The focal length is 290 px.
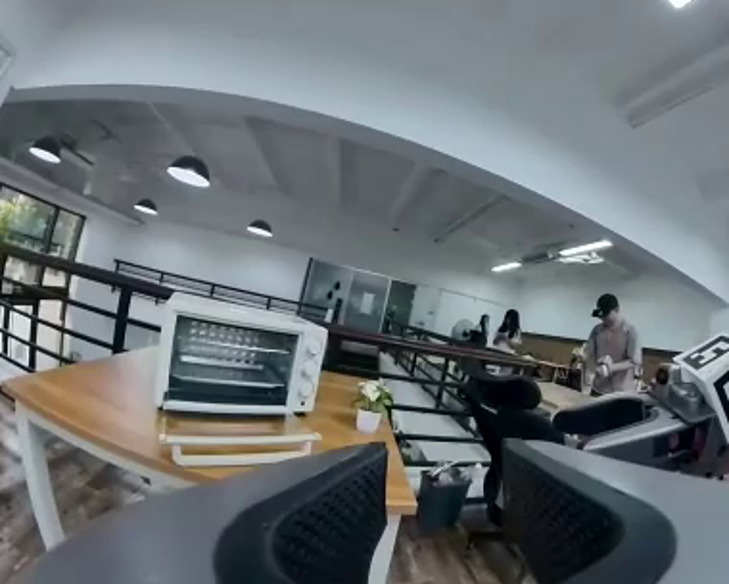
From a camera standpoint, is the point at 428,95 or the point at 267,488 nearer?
the point at 267,488

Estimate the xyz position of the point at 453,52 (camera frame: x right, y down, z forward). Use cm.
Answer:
(56.5, -182.2, 175.0)

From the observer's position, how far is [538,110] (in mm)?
1801

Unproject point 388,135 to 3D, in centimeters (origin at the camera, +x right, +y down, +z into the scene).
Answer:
(11.4, -97.7, 168.9)

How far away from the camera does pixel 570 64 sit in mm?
1713

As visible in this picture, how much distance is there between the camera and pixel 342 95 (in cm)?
166.1

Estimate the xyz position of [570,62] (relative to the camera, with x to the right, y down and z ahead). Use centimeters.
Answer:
(164.1, -205.8, 169.1)

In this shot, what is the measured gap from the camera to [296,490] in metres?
0.07

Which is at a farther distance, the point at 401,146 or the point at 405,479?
the point at 401,146

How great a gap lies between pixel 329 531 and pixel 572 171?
2586mm

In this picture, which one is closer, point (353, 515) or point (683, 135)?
point (353, 515)

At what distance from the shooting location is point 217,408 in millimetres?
718

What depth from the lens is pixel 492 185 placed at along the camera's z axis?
1864mm

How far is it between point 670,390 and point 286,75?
2227 mm

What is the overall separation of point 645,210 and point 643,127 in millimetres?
931

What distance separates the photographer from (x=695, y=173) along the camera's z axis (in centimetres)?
185.7

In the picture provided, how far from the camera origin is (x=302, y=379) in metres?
0.83

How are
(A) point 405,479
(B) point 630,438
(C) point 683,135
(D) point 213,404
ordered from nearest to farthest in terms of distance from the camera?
(B) point 630,438 → (A) point 405,479 → (D) point 213,404 → (C) point 683,135

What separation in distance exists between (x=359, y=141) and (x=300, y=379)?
1.59m

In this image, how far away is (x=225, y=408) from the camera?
0.73m

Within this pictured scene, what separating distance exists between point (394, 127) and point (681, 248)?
10.483 ft

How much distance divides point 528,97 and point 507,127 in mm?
433

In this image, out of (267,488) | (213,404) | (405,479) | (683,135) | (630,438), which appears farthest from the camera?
(683,135)
